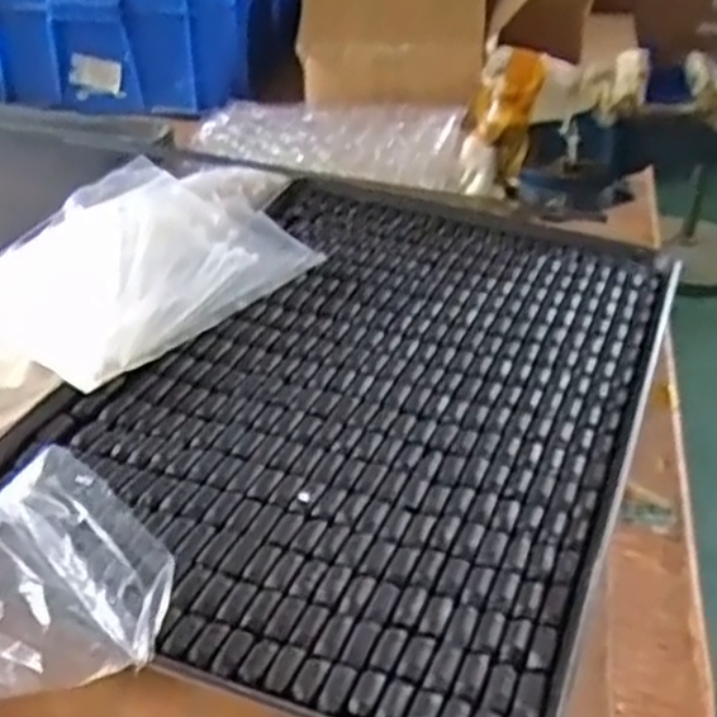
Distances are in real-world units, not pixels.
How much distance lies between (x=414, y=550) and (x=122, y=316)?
0.299 metres

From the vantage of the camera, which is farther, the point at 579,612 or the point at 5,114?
the point at 5,114

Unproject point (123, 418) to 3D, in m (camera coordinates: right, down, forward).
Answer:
(-0.167, 0.043, 0.666)

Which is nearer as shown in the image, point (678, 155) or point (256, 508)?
point (256, 508)

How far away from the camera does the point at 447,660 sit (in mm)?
500

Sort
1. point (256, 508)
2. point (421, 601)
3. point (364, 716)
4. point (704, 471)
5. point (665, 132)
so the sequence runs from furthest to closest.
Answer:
point (704, 471)
point (665, 132)
point (256, 508)
point (421, 601)
point (364, 716)

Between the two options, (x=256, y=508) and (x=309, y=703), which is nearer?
(x=309, y=703)

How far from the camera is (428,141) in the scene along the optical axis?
1.130 metres

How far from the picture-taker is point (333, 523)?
1.918 ft

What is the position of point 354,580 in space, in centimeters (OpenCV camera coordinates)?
(-0.3, 12.9, 54.5)

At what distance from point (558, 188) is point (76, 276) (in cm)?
57.6

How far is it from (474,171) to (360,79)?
0.936ft

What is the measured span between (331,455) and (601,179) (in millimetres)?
615

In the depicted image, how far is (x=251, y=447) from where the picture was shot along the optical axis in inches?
25.33

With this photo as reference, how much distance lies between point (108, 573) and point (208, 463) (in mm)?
119

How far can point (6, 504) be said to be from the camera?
489 millimetres

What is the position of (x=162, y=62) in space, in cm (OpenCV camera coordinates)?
(-27.2, -41.1, 130.3)

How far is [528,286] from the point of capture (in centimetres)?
85.2

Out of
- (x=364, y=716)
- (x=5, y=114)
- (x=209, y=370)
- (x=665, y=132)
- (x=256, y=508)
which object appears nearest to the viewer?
(x=364, y=716)

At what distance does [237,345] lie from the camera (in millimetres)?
747

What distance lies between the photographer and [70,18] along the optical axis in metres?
1.254

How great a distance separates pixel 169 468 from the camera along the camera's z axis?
0.624 metres

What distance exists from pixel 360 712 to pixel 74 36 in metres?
1.088
